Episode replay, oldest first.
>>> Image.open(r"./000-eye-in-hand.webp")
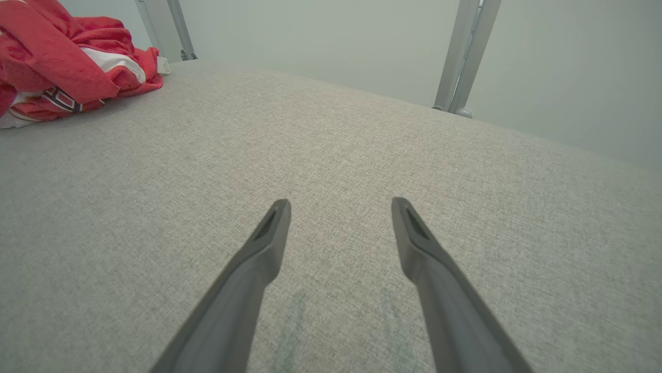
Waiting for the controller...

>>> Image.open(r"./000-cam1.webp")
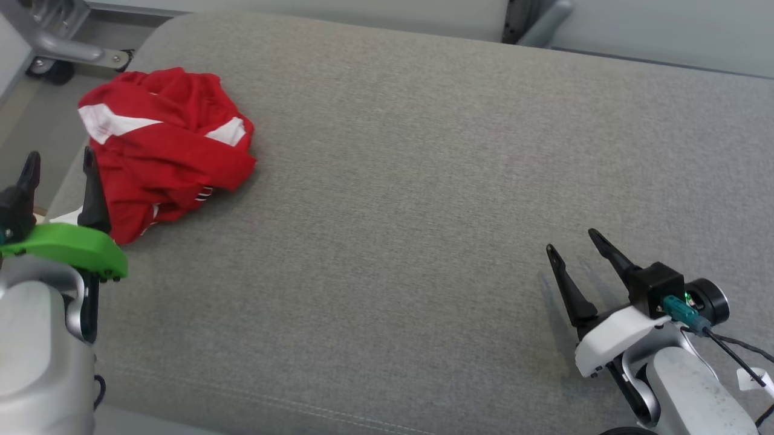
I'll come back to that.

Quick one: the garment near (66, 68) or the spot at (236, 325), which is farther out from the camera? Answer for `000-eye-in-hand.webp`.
garment near (66, 68)
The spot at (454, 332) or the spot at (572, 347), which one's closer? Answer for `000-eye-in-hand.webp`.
spot at (454, 332)
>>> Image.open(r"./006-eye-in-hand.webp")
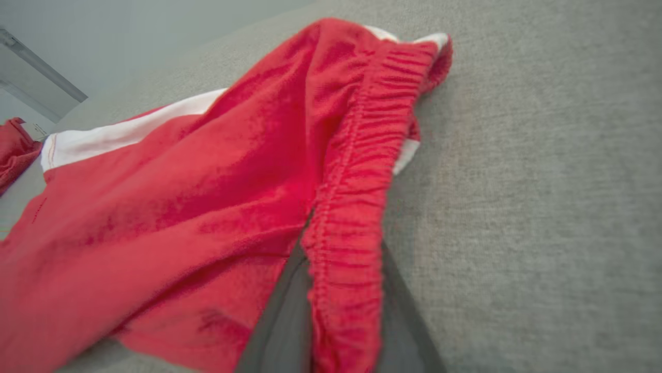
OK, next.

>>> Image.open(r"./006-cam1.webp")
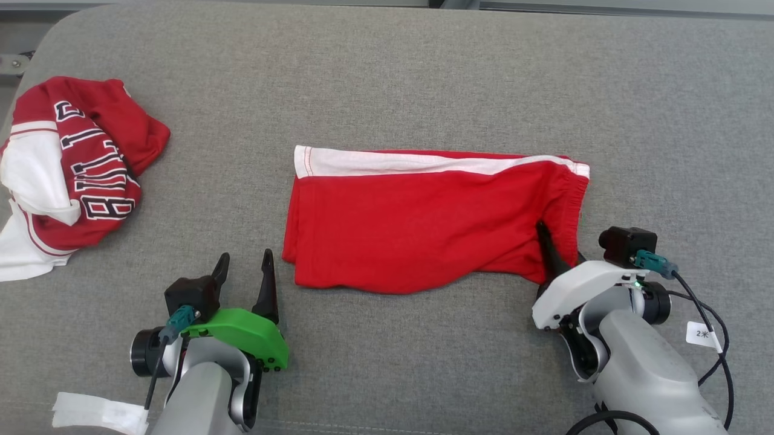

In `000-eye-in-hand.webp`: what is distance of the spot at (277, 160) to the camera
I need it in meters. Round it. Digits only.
0.23
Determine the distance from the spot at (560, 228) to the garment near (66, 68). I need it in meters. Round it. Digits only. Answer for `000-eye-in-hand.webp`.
0.49
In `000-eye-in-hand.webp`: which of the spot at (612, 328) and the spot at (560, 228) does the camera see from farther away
spot at (560, 228)
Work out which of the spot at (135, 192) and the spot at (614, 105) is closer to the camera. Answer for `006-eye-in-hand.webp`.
spot at (614, 105)
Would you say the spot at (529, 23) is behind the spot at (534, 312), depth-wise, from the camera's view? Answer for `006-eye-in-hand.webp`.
yes
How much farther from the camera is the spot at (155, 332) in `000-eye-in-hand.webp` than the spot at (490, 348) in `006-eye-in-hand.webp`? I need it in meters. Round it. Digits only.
0.07
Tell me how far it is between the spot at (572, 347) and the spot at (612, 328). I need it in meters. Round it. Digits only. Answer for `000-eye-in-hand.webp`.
0.03
